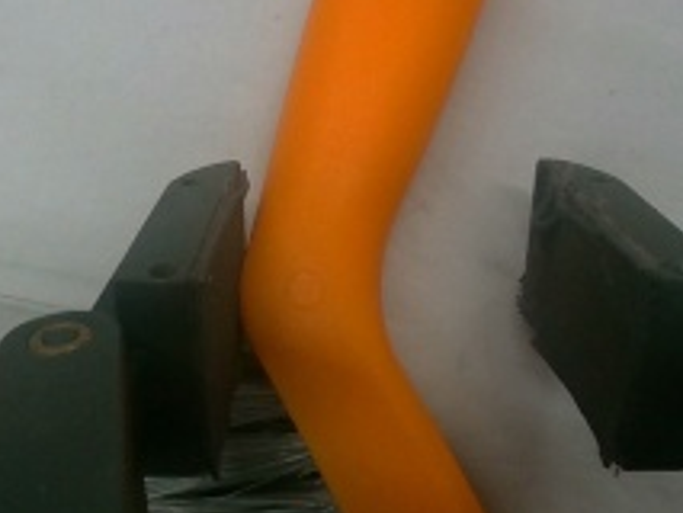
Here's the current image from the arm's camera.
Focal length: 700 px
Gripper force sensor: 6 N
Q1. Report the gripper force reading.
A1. The gripper force sensor reads 6 N.

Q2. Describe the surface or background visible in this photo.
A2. The background is a plain whitish-grey surface, with a darker, streaky, shiny patch near the bottom.

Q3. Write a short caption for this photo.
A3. Curved orange object between gripper jaws

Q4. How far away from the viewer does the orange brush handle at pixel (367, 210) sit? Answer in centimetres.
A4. 10.0 cm.

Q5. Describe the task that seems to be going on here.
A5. The gripper seems to be lining up to grasp, or has just let go of, a bent orange object.

